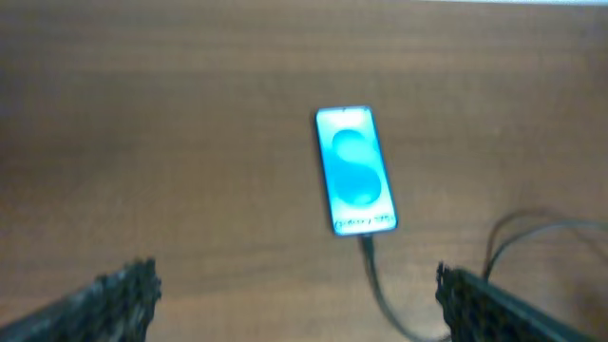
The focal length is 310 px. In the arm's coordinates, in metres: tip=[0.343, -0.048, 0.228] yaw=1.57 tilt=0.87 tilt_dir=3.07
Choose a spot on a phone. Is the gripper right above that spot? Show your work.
Phone: at (359, 198)
Where the gripper would land: (283, 297)
Error right in the picture ≈ 0.082 m
Error up in the picture ≈ 0.107 m
Picture right, in the arm's axes = (cos(yaw), sin(yaw)) = (cos(1.57), sin(1.57)) = (0.001, 1.000)
Picture up, in the arm's axes = (-sin(yaw), cos(yaw)) = (-1.000, 0.001)
Move = error right × picture right + error up × picture up = 0.082 × (0.001, 1.000) + 0.107 × (-1.000, 0.001) = (-0.107, 0.082) m
Goal = tip + move = (0.343, -0.048) + (-0.107, 0.082) = (0.236, 0.034) m
Distance to move = √((-0.107)² + 0.082²) = 0.135 m
Lined up (within 0.02 m)? 0.135 ≥ 0.02, so no
